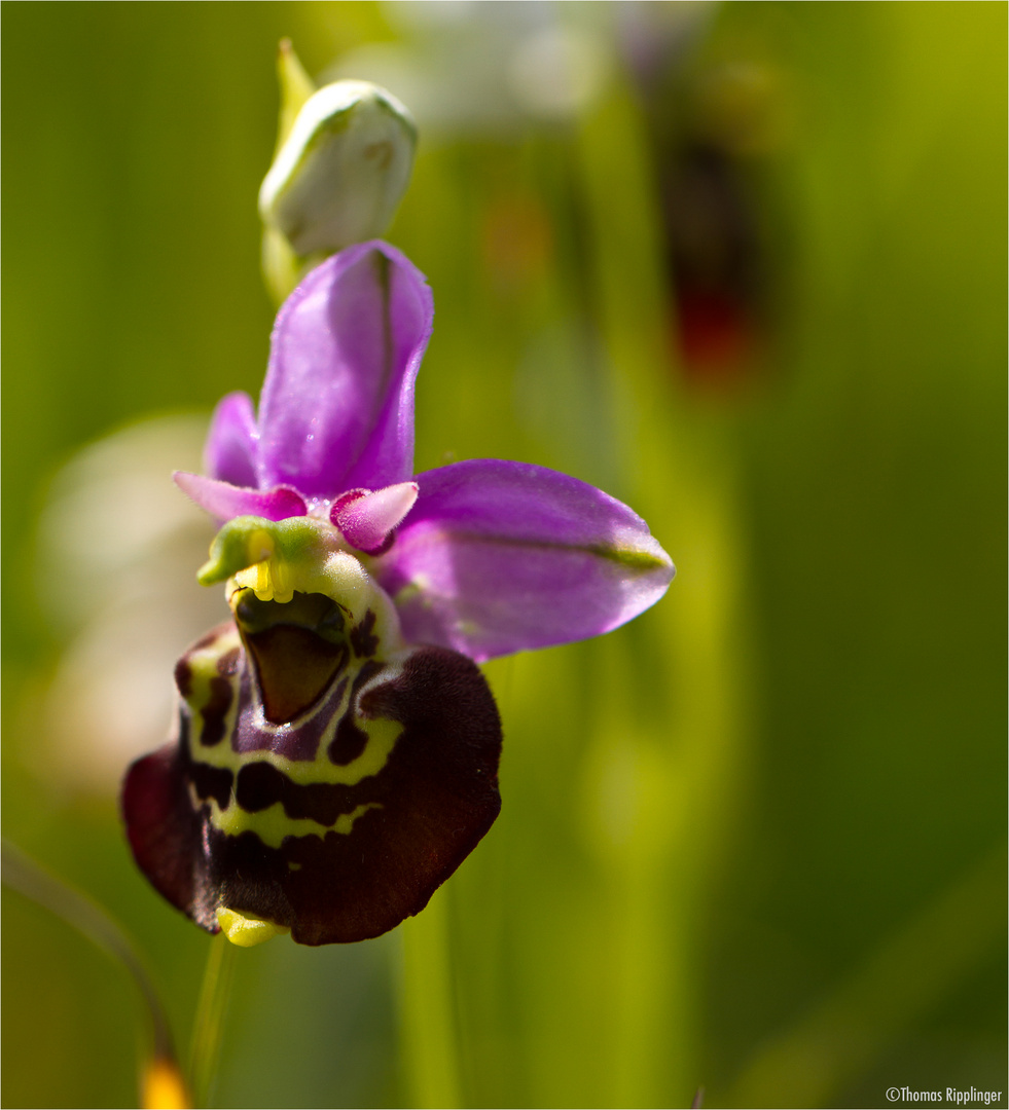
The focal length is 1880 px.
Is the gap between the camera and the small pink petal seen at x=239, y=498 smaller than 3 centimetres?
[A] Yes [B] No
[B]
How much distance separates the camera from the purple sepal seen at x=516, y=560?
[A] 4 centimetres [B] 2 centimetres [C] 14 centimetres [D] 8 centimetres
[D]
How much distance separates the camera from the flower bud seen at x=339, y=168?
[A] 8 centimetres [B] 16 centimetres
[A]
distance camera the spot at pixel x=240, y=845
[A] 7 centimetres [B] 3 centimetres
[A]
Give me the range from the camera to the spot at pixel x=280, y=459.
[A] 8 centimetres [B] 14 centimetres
[A]
